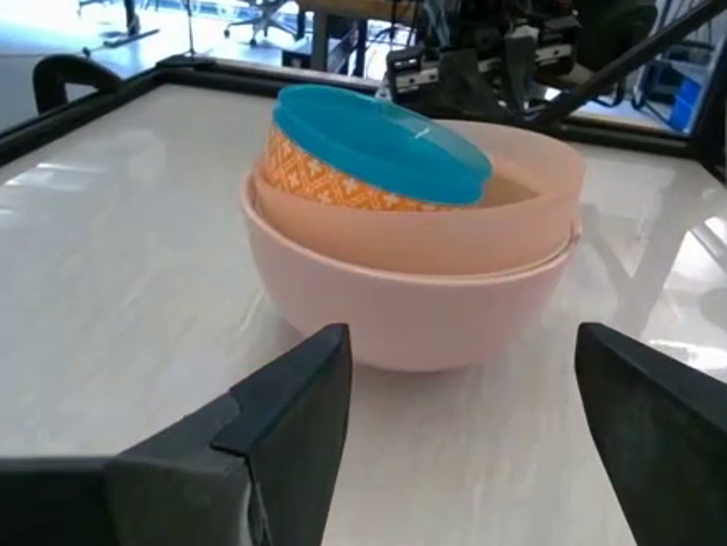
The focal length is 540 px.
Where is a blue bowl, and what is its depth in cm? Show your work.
Position in the image: (375, 140)
Edge pixels: (275, 102), (485, 187)
Size in the image = √((485 - 275)² + (187 - 102)²) = 227 px
Actual size ≈ 11.0 cm
Depth = focal length × actual size / size in the image = 540 × 11.0 / 227 = 26.2 cm
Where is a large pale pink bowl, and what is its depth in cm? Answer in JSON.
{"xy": [410, 292], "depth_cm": 22.7}
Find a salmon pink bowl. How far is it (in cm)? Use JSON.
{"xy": [533, 177], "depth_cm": 32.2}
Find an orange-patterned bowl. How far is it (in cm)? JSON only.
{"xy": [326, 183], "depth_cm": 23.9}
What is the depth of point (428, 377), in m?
0.303
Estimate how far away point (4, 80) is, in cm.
288.1
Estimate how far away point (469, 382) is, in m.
0.303
